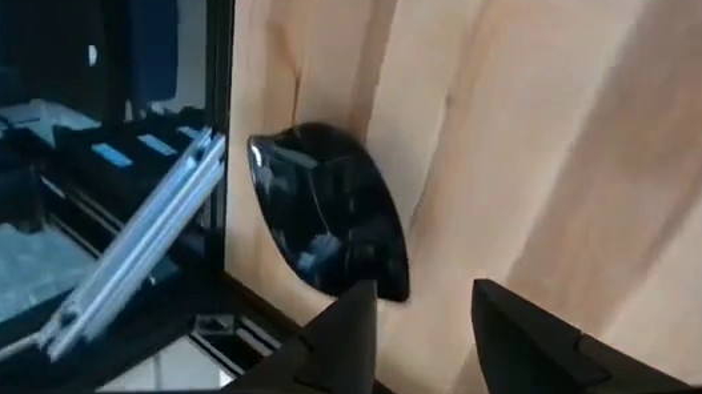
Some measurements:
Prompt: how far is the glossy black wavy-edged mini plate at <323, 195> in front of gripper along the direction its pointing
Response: 9.9cm

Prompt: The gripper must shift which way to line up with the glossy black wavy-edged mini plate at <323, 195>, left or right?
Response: left

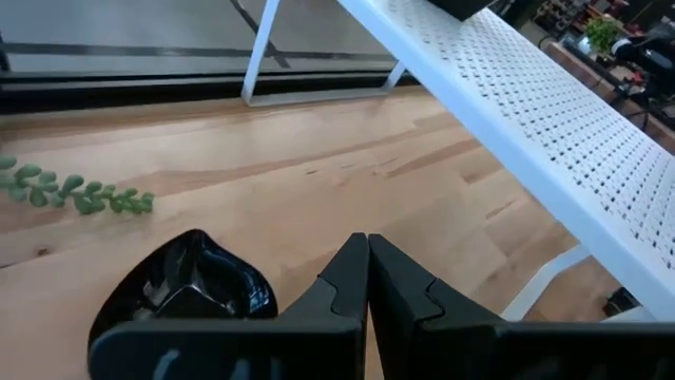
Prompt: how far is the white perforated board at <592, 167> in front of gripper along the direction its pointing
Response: 8.2cm

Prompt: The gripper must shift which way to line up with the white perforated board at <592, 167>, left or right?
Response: right

